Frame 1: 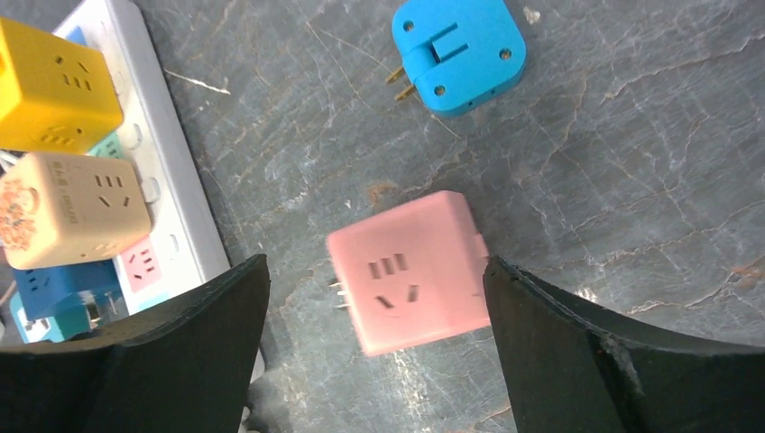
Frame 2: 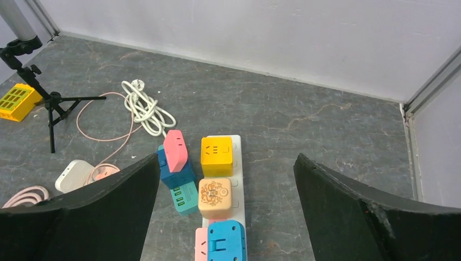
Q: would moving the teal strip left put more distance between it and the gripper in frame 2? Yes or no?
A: Yes.
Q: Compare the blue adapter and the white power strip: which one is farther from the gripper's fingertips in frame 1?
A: The white power strip.
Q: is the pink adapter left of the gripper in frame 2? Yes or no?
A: Yes.
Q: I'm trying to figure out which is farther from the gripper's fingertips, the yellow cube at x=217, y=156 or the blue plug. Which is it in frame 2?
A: The yellow cube.
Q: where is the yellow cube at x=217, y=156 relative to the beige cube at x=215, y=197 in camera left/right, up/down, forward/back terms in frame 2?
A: Right by 0.1 cm, up by 6.4 cm, forward by 4.3 cm.
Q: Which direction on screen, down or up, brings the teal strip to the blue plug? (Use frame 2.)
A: Down.
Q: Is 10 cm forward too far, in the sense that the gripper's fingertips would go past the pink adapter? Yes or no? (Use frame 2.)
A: No.
